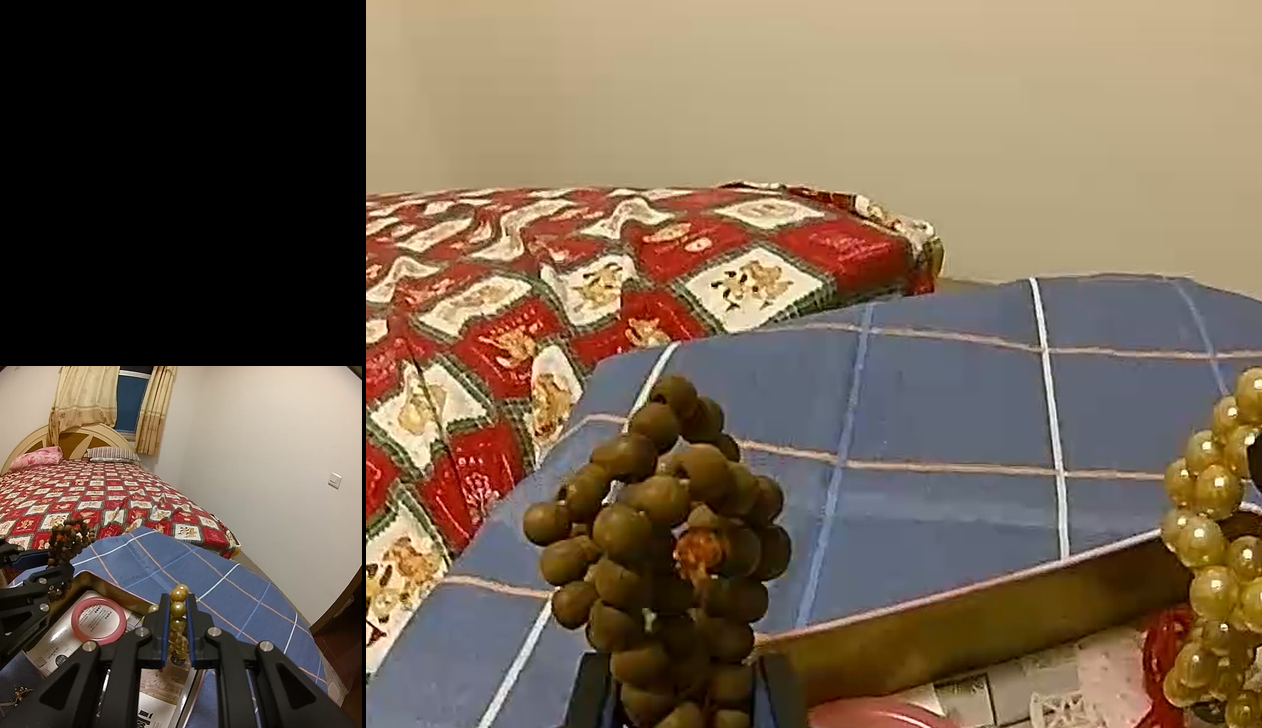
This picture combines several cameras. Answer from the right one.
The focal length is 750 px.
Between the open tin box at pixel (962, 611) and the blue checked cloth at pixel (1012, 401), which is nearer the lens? the open tin box
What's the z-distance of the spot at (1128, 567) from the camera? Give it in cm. 20.7 centimetres
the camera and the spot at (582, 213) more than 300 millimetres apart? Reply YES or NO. YES
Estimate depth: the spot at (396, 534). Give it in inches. 12.1 inches
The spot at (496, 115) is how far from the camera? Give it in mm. 2035 millimetres
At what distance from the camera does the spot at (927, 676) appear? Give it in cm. 21.3 centimetres
